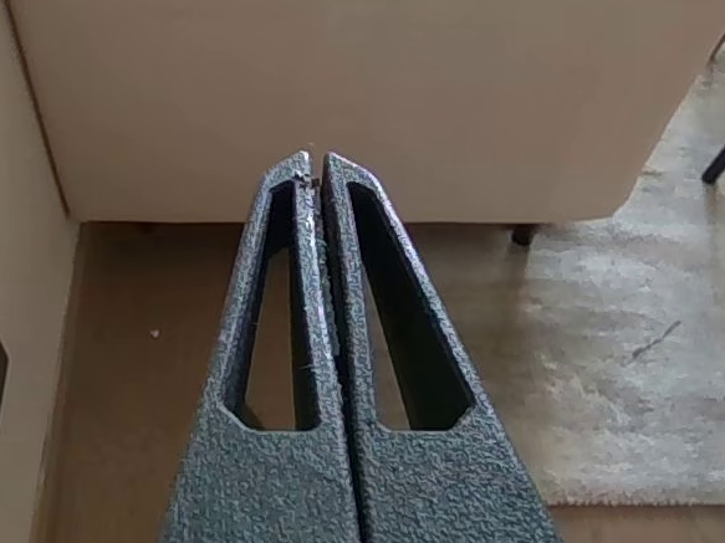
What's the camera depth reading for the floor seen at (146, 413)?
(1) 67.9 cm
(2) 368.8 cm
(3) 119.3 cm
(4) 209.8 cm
3
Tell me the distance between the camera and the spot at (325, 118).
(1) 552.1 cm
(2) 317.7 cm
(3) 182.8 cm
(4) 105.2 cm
4
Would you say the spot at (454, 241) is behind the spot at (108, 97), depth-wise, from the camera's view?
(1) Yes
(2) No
1
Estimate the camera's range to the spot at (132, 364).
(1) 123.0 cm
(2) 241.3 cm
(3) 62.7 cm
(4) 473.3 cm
1
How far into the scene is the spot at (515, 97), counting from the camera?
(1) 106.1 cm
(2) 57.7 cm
1
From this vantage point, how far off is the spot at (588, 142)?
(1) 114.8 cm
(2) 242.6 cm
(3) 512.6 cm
1
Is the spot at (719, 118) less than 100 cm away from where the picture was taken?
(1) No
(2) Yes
1
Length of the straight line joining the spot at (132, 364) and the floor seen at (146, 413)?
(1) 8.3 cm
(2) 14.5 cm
1
